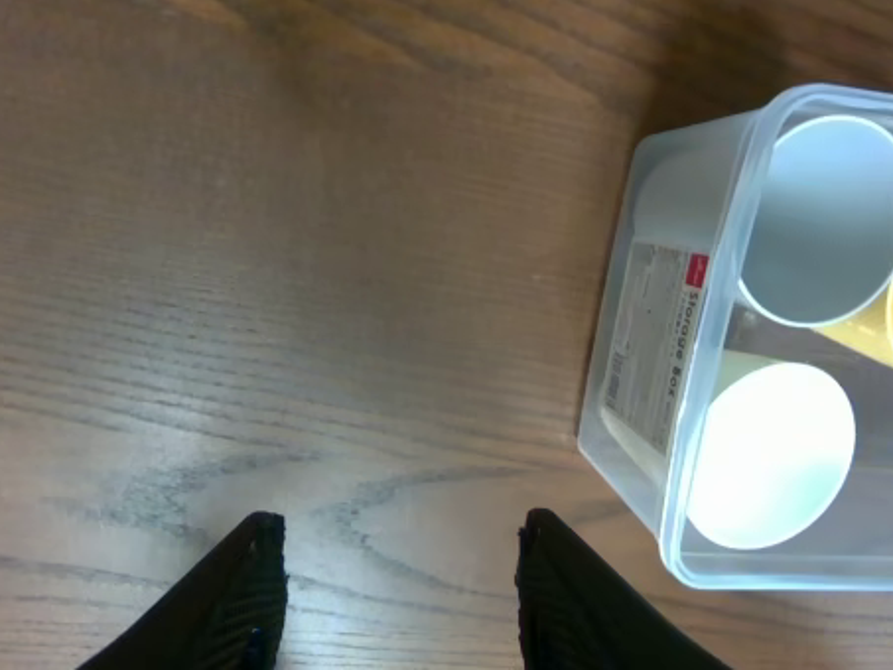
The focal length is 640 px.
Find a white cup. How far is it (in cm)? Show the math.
Location: (779, 430)
Edges: (756, 549), (793, 363)
Span in pixels = sqrt((793 - 756)^2 + (549 - 363)^2) = 190 px
Actual span ≈ 7.6 cm
Depth = focal length * actual span / span in pixels = 640 * 7.6 / 190 = 25.6 cm
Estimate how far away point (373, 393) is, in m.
0.304
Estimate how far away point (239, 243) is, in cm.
27.7
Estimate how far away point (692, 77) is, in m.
0.300
